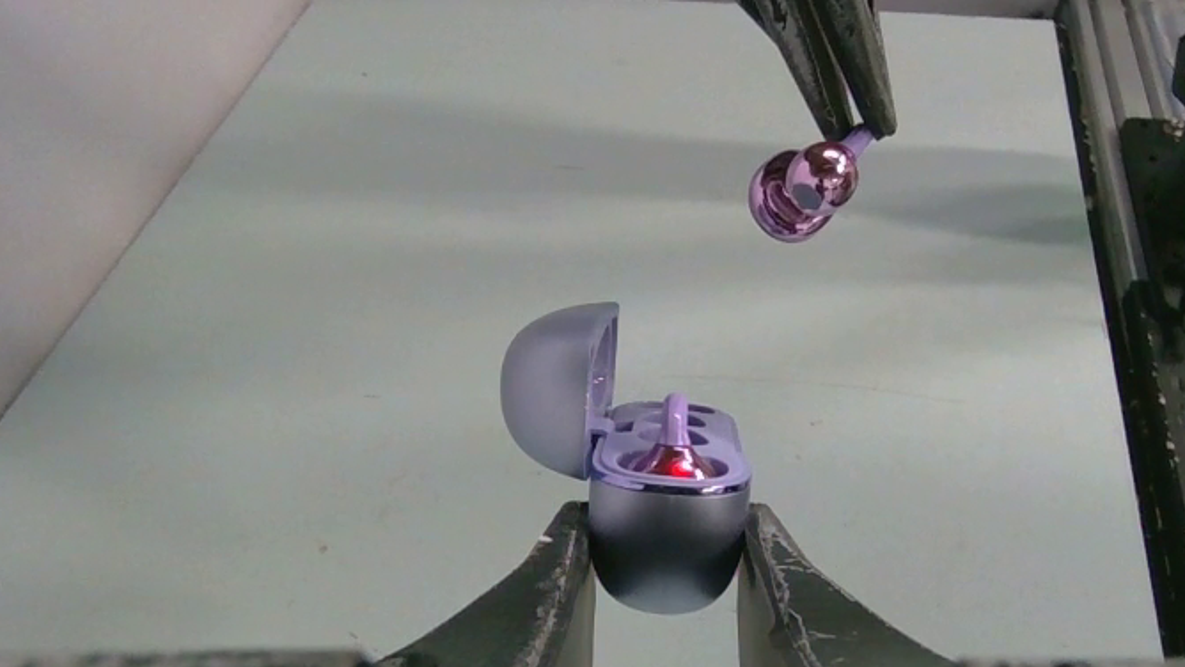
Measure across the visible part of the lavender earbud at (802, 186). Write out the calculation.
Physical size ≈ 2.7 cm
Edge pixels: (762, 227), (861, 128)
Apparent size = √((861 − 762)² + (227 − 128)²) = 140 px
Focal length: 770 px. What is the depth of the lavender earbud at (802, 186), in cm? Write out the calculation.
Distance from the camera = focal length × physical size ÷ apparent size = 770 × 2.7 ÷ 140 = 14.8 cm
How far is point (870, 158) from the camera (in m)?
0.594
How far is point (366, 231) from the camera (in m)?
0.571
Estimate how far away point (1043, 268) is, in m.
0.528
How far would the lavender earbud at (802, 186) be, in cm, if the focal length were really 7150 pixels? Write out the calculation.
Distance from the camera = focal length × physical size ÷ apparent size = 7150 × 2.7 ÷ 140 = 137.9 cm
